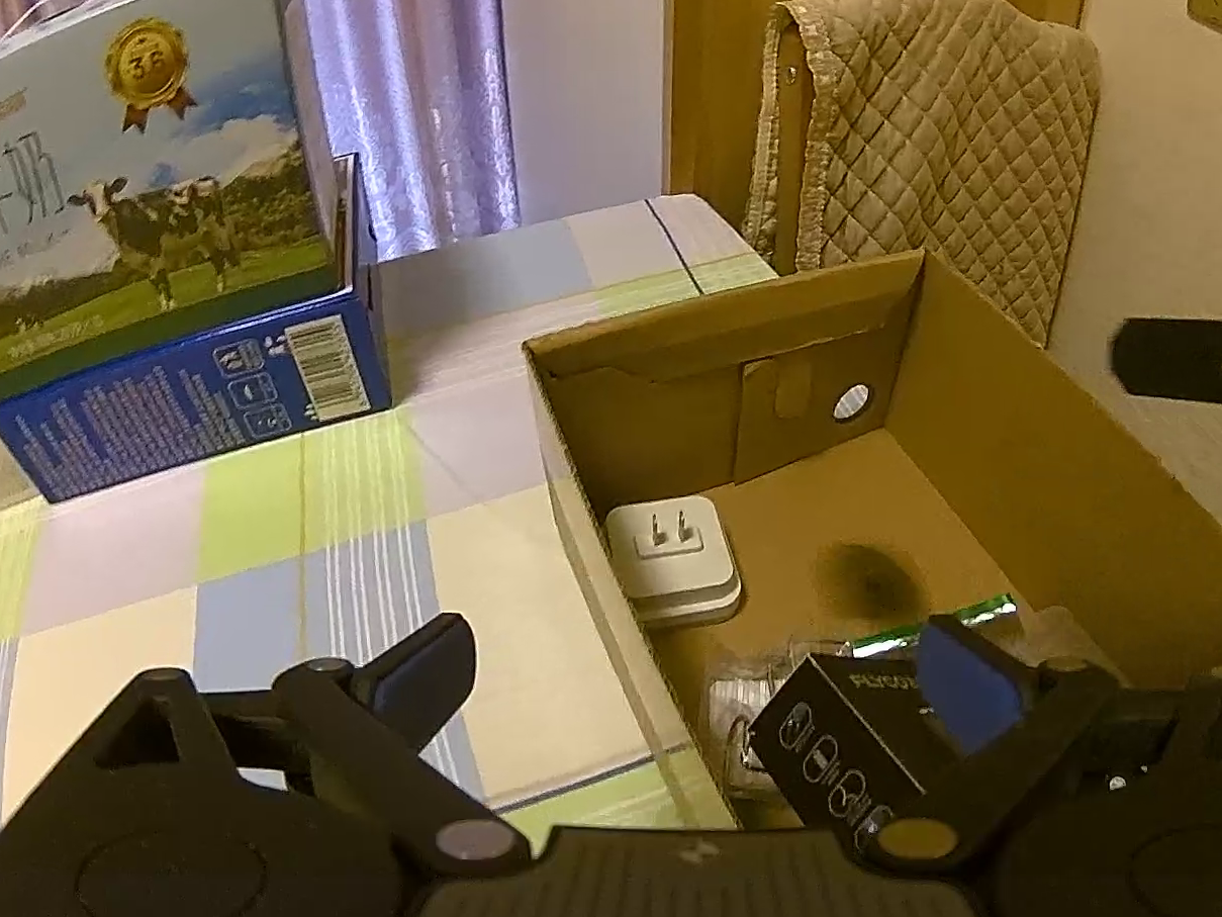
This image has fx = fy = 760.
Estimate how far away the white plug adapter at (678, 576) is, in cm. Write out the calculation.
Physical size ≈ 6.3 cm
Endpoints: (660, 500), (690, 625)
Size in the image = √((690 - 660)² + (625 - 500)²) = 129 px
Depth = focal length × physical size / size in the image = 760 × 6.3 / 129 = 37.1 cm
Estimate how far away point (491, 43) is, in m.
1.193
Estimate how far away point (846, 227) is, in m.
0.670
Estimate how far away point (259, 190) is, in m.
0.334
